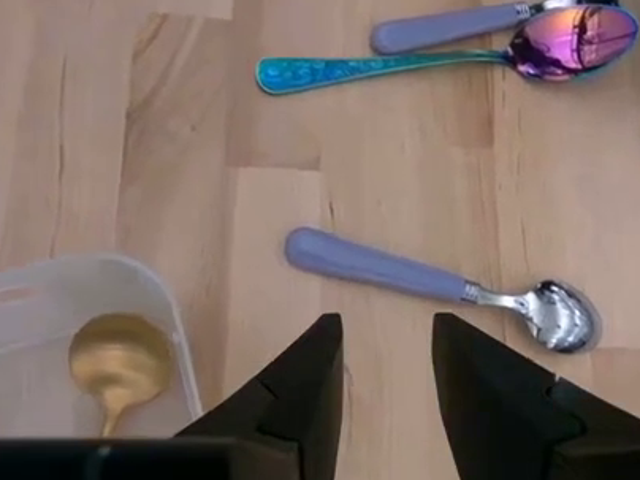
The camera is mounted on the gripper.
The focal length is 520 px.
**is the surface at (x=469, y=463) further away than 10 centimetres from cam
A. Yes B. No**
B. No

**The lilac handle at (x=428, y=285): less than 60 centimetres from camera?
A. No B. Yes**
B. Yes

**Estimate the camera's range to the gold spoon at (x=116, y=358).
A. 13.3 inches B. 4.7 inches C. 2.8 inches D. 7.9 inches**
D. 7.9 inches

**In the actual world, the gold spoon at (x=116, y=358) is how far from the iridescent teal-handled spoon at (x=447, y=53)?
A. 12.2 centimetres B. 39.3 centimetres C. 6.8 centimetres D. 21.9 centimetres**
D. 21.9 centimetres

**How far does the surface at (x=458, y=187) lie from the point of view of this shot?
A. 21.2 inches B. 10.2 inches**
B. 10.2 inches

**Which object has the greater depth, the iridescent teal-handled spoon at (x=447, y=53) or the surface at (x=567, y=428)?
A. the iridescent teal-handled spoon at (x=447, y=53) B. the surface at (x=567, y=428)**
A. the iridescent teal-handled spoon at (x=447, y=53)

